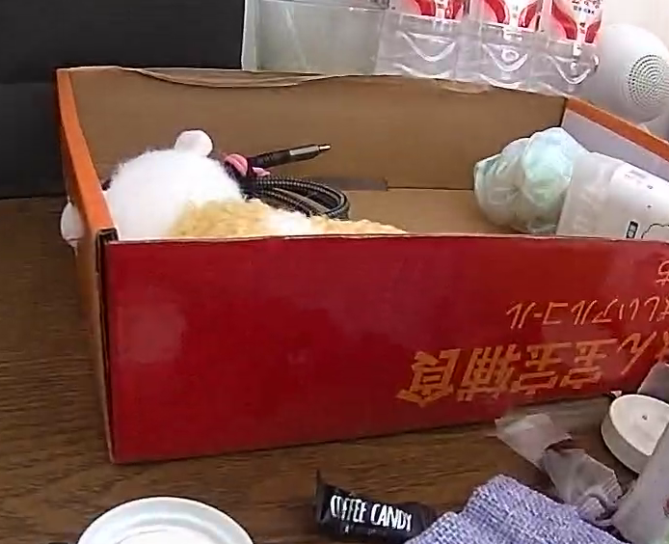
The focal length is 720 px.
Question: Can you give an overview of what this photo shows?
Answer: An open cardboard box with a shiny red front sits on a dark wooden surface, holding a fluffy white and tan item, a coiled black cable and a few pale items. In front of it are a small black wrapper, a purplish cloth, a round white object and some clear plastic. Clear containers with red and white labels and a white rounded object with a dotted grille stand behind the box.

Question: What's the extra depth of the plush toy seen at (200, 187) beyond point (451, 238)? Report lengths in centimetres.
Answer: I'd say 4.1 centimetres.

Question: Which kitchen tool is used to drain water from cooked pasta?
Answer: A colander

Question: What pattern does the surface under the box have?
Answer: Dark brown wood grain

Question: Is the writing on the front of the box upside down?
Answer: Yes, the writing on the front of the box is upside down.

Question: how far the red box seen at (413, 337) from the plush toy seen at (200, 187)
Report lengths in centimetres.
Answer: Best guess: 8.5 centimetres.

